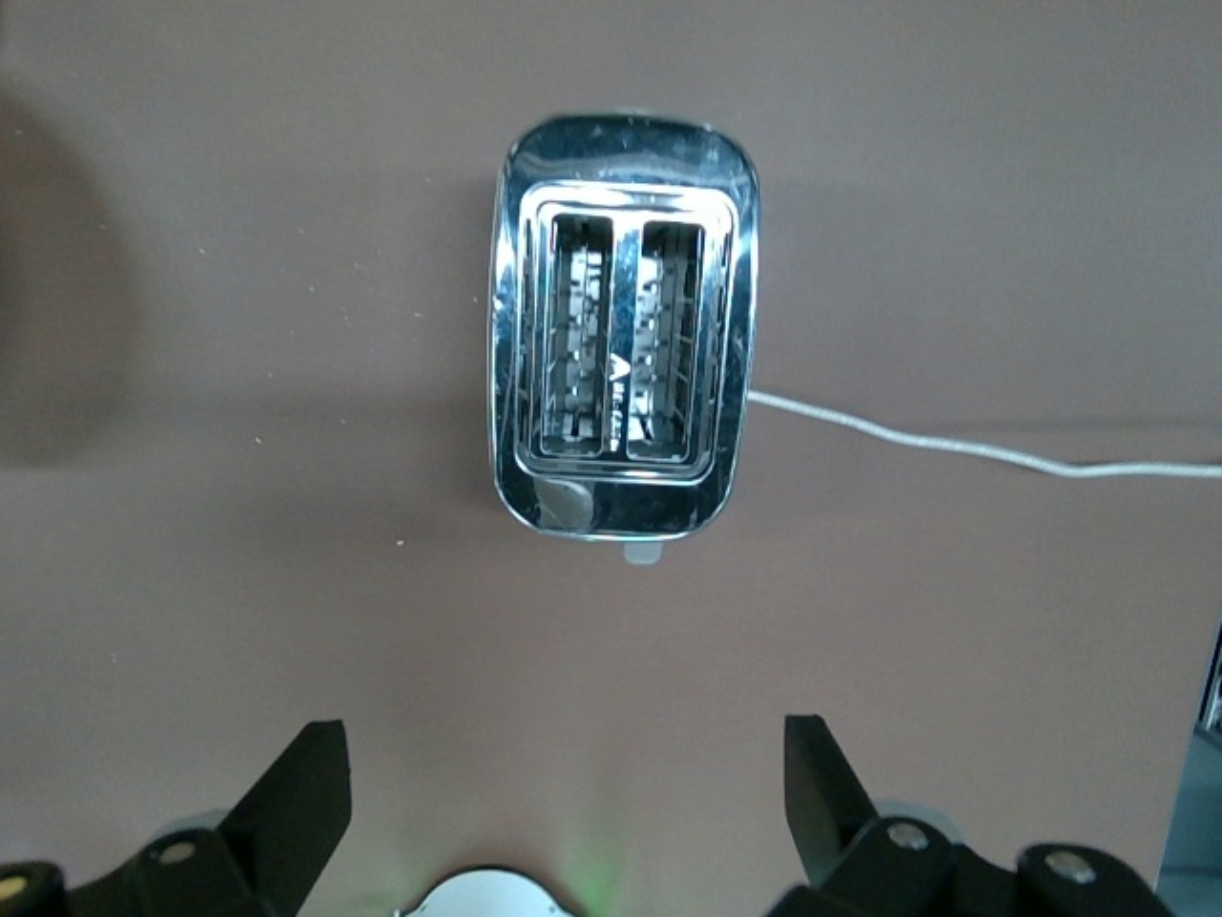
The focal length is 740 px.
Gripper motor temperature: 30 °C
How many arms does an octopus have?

An octopus has eight arms.

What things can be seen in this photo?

Toaster, cord, tabletop, black gripper fingers

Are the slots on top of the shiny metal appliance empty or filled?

The slots are empty.

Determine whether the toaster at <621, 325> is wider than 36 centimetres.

No.

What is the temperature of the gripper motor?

The gripper motor is at 30 °C.

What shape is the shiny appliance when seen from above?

It is a rectangle with rounded corners.

